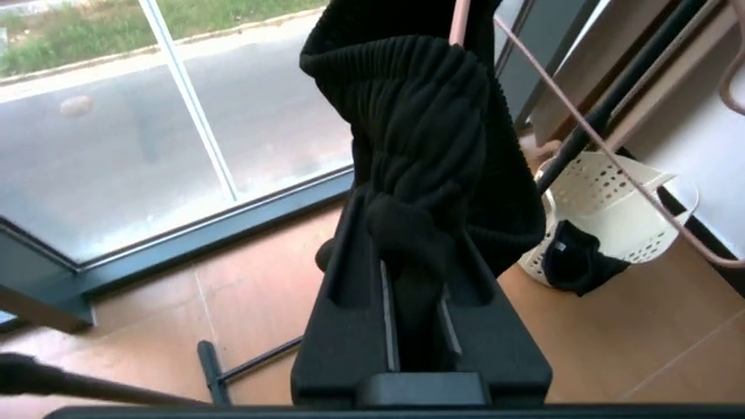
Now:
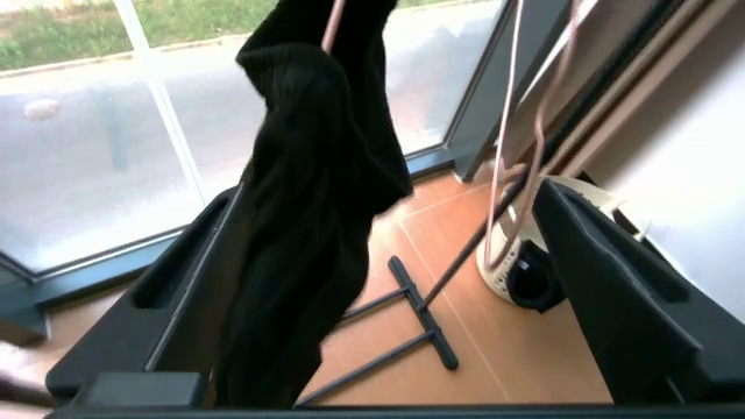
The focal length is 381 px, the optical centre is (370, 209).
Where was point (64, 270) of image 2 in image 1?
[105, 260]
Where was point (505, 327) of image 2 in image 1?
[540, 311]
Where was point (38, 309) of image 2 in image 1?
[84, 298]
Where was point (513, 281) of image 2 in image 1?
[550, 263]
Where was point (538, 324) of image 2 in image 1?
[575, 307]
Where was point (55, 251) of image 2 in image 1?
[95, 243]
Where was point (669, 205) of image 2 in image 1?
[721, 180]
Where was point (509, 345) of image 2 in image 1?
[544, 329]
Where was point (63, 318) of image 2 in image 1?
[107, 306]
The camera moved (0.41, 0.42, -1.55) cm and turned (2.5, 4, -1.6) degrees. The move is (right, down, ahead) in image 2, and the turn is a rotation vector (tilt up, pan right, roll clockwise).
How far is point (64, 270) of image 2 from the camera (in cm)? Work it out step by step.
Same point in image 1: (105, 260)
Lens distortion: small
Without the rotation = (105, 260) rotated by (-2.5, -4, 1.6) degrees = (60, 272)
Parallax in x = 60 - 64 = -4 px, too small to triangulate
Depth: about 115.2 cm
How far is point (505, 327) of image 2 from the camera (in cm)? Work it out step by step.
Same point in image 1: (540, 311)
Lens distortion: small
Without the rotation = (540, 311) rotated by (-2.5, -4, 1.6) degrees = (508, 330)
Parallax in x = 508 - 505 = 3 px, too small to triangulate
Depth: about 130.4 cm
